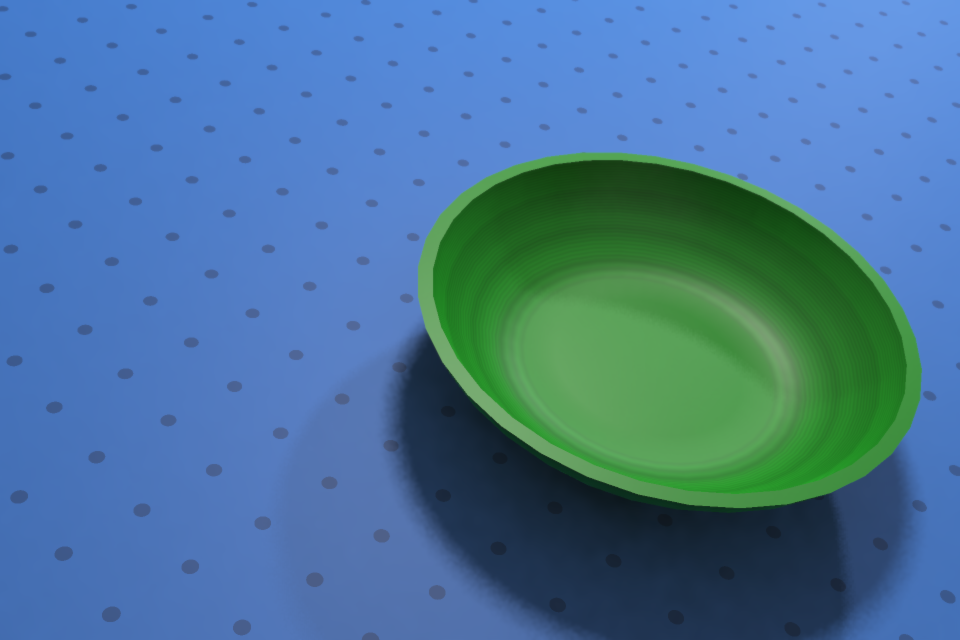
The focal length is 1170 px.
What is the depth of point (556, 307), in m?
0.255
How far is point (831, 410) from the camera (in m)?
0.237
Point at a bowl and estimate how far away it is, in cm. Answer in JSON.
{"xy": [668, 332], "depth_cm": 25.4}
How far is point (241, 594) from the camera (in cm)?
19.7
